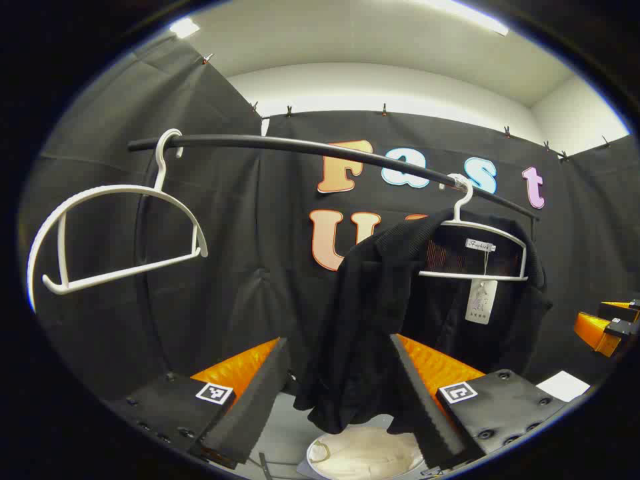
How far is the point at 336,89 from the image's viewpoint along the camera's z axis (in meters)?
1.201

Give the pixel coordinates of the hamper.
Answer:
[366, 453]

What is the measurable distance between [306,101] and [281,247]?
1.155m

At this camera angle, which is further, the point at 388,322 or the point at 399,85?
the point at 399,85

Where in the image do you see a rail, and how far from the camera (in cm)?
(326,148), 23.9 cm

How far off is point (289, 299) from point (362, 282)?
2.439 feet

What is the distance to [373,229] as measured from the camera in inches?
36.18

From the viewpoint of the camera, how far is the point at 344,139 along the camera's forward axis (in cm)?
102.7

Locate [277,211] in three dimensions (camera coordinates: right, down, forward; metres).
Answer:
(-0.214, -0.158, 1.030)

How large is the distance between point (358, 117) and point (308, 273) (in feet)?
3.333

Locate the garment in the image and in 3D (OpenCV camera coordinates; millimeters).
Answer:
[379,313], at (97, 139, 324)

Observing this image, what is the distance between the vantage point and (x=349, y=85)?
1.201 meters

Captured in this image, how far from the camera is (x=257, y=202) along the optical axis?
1041mm

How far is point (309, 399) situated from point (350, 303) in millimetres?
340

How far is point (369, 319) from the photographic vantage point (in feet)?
1.114

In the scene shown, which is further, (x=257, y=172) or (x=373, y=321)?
(x=257, y=172)

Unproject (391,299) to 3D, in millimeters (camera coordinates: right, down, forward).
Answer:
(112, 106, 312)

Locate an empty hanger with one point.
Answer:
(113, 230)

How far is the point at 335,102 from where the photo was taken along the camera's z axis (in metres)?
1.182

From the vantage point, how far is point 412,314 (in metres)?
0.314

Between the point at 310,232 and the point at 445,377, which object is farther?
the point at 310,232
